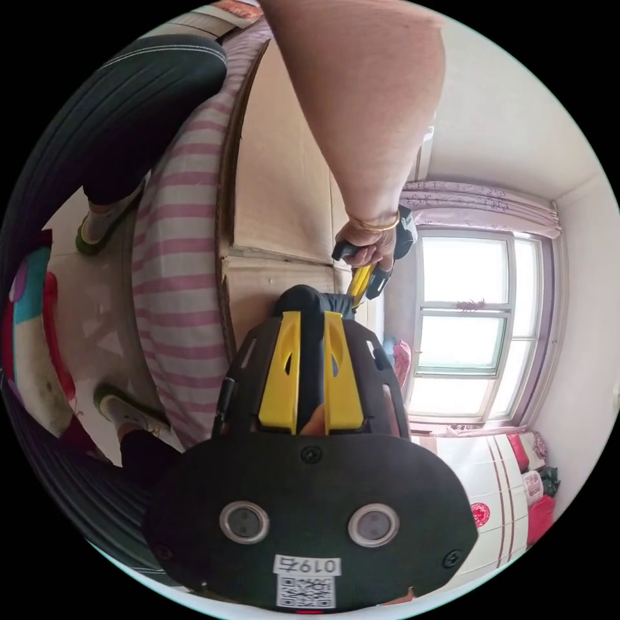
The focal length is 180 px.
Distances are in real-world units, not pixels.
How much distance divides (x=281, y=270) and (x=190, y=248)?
14.7 cm

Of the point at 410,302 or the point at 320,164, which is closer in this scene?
the point at 320,164

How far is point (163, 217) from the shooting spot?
0.589ft

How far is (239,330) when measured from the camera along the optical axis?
0.23 m

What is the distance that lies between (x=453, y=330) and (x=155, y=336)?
3820mm

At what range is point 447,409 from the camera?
2.91m

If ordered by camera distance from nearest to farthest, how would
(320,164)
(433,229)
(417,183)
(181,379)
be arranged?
(181,379) → (320,164) → (417,183) → (433,229)

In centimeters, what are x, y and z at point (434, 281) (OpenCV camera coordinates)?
(220.8, -56.8, 272.7)

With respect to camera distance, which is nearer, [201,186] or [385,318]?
[201,186]

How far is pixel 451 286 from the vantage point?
8.552ft

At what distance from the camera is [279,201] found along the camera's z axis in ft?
0.83

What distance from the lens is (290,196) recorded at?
28.0 centimetres

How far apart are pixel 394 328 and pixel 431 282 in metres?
1.07

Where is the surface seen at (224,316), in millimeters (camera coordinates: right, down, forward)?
(-111, 2, 220)

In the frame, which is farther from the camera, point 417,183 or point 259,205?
point 417,183

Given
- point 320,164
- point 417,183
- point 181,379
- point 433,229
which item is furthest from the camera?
point 433,229

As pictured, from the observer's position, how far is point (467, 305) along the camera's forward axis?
2509 millimetres

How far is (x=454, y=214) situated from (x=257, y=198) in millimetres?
3133

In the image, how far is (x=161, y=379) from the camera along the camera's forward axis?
329 mm

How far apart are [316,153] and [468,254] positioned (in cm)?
345.8

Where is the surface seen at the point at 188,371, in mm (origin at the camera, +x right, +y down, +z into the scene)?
(-190, 89, 238)

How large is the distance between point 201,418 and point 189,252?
269 mm

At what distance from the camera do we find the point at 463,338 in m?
2.64
